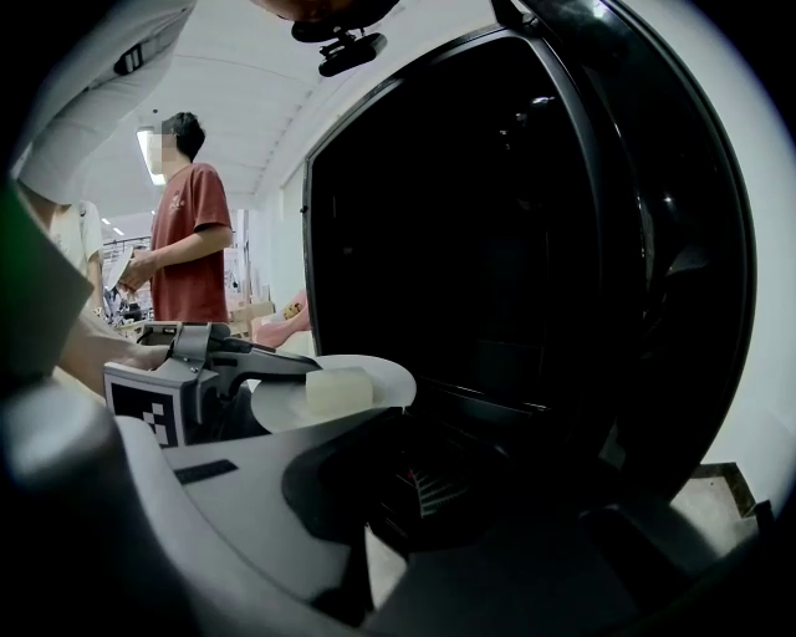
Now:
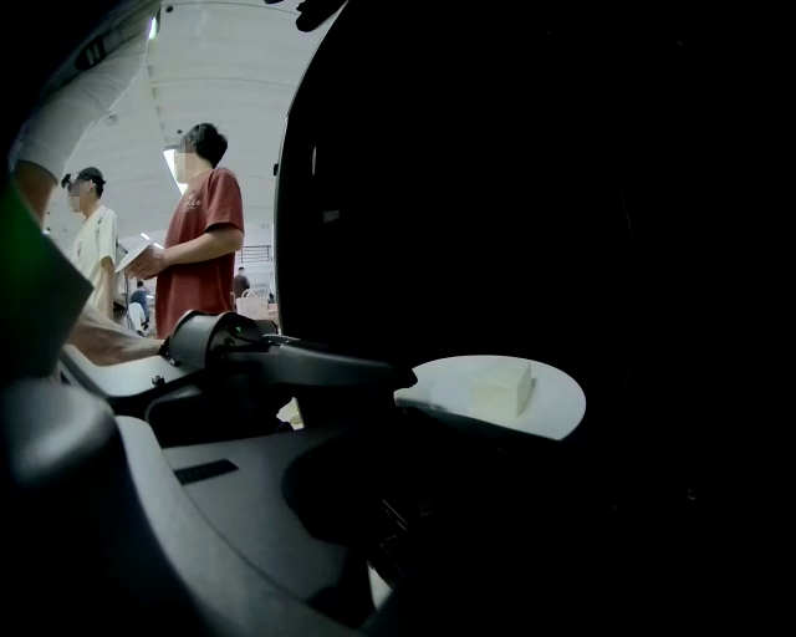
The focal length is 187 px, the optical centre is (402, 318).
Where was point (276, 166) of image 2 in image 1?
[305, 207]
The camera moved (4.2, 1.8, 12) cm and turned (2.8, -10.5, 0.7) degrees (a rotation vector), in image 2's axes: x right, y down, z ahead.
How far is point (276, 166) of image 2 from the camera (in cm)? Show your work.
In image 1: (305, 207)
Lens distortion: too large to triangulate
Estimated depth ~ 15.5 cm
